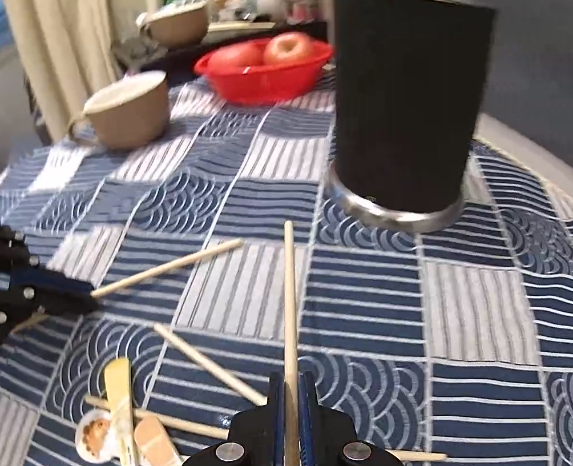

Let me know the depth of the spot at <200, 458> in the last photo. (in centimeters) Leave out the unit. 6.7
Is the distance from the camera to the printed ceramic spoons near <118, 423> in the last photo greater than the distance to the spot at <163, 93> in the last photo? no
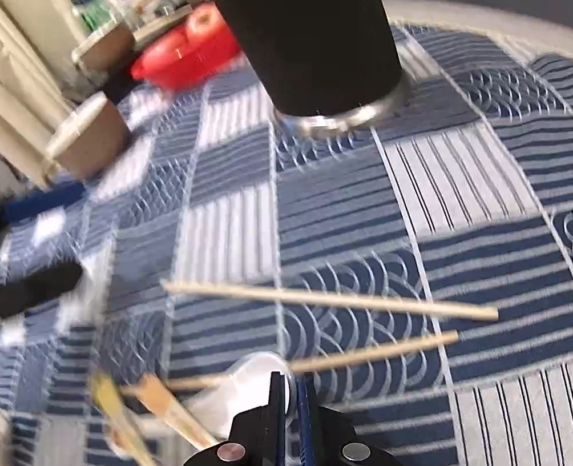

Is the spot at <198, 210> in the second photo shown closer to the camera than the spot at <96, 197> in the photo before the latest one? yes
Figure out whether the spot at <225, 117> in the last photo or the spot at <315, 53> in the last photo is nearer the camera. spot at <315, 53> in the last photo
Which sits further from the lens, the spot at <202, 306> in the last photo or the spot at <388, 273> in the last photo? spot at <202, 306> in the last photo
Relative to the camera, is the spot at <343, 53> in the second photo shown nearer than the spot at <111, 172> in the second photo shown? yes
